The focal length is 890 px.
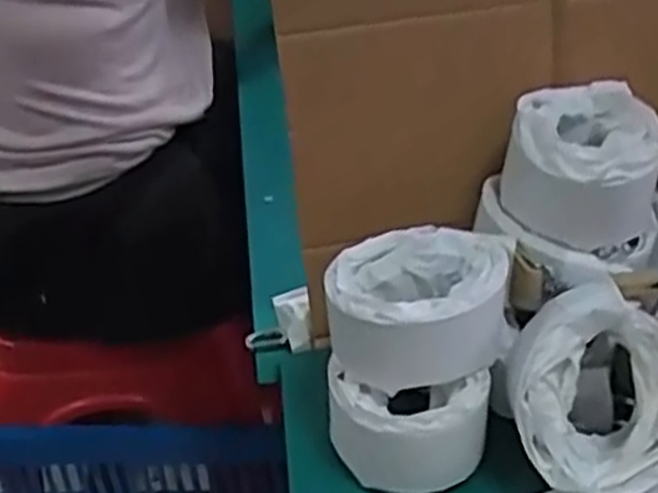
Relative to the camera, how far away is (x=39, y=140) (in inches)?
33.35

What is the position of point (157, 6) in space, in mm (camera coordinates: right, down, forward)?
(-161, -225, 833)

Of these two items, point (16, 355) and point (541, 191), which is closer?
point (541, 191)

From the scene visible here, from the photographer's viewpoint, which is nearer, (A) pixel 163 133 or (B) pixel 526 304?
(B) pixel 526 304

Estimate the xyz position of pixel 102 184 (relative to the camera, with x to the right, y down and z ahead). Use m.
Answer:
(-0.221, -0.060, 0.867)

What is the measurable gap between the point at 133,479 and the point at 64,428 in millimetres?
109

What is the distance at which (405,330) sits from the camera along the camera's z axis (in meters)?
0.45

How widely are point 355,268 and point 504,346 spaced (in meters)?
0.10

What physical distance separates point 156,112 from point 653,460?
0.60 metres

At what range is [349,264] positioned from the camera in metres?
0.49

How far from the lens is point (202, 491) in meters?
1.02

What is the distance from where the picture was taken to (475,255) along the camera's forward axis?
493mm

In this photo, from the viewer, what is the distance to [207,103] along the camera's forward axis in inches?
36.05

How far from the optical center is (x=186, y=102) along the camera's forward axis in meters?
0.90

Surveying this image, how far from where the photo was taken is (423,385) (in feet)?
1.52

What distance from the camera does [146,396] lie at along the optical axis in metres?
1.03

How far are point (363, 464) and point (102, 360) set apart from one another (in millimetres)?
607

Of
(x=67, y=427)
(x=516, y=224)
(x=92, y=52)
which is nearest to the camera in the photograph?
(x=516, y=224)

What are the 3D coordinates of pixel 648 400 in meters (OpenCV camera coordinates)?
(0.159, 0.077, 0.446)

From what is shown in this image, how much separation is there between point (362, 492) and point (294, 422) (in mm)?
63

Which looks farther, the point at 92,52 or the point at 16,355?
the point at 16,355

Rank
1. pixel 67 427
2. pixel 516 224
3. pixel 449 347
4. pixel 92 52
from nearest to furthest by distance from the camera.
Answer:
pixel 449 347 < pixel 516 224 < pixel 92 52 < pixel 67 427

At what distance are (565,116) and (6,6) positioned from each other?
24.31 inches
